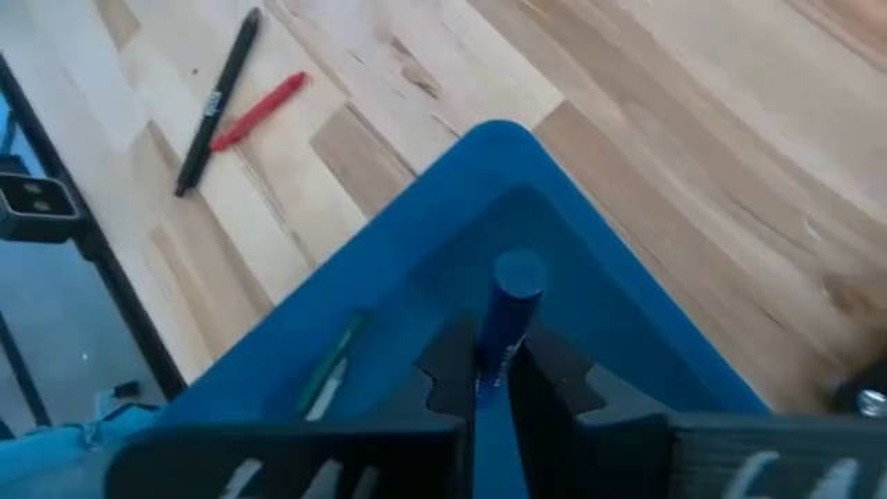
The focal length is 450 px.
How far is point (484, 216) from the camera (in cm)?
25.5
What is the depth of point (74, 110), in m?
0.375
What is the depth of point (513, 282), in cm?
6.7
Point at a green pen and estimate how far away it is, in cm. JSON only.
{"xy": [334, 355], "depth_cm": 27.4}
